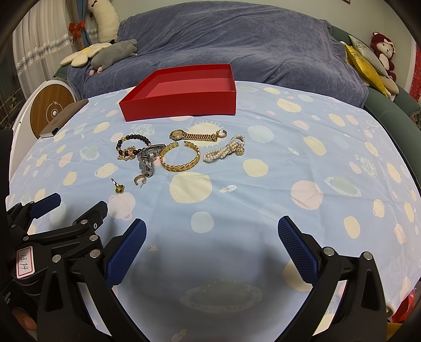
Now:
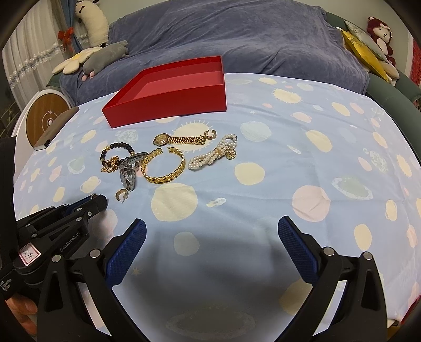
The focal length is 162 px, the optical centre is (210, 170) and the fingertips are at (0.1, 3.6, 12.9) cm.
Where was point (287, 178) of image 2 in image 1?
[287, 173]
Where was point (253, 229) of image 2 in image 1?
[259, 212]
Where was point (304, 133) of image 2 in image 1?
[302, 138]
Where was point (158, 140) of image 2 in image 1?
[174, 135]
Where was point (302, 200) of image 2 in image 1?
[299, 191]
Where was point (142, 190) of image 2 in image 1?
[160, 176]
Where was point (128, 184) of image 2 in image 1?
[148, 170]
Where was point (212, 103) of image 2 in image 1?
[222, 107]
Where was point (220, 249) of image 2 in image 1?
[232, 227]
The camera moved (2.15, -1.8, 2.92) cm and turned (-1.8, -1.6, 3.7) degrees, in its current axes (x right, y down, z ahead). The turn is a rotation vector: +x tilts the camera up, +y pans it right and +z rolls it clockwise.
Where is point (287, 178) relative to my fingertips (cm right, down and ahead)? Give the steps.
Match in image 1: (287, 173)
Lens distortion: small
Corrected for the turn = (287, 173) rotated by (1.8, 1.6, -3.7) degrees = (293, 163)
Shift in y = 163 - 178 = -15 px
Pixels from centre = 163 - 170 = -7 px
Depth = (focal length × move down - pixels from centre × move ahead) / shift = (162 × (-1.8) - (-7) × 2.92) / (-15) = (-291.6 - (-20.44)) / (-15) = -271.16 / (-15) = 18.1 cm
Right of the camera ≈ 9.3 cm
Down from the camera ≈ 0.9 cm
Offset = (right, down, depth) - fingertips = (9.3, 0.9, 18.1) - (0.1, 3.6, 12.9) = (9.2, -2.7, 5.2) cm
Is that point where the fingertips would close? no
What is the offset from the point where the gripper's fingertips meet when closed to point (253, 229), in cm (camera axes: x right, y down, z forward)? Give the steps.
Match in image 1: (259, 212)
Lens distortion: too large to triangulate
Depth ≈ 14.1 cm
Right of the camera ≈ 4.0 cm
Down from the camera ≈ 5.5 cm
Offset = (right, down, depth) - fingertips = (4.0, 5.5, 14.1) - (0.1, 3.6, 12.9) = (3.9, 1.9, 1.2) cm
Is that point where the fingertips would close? no
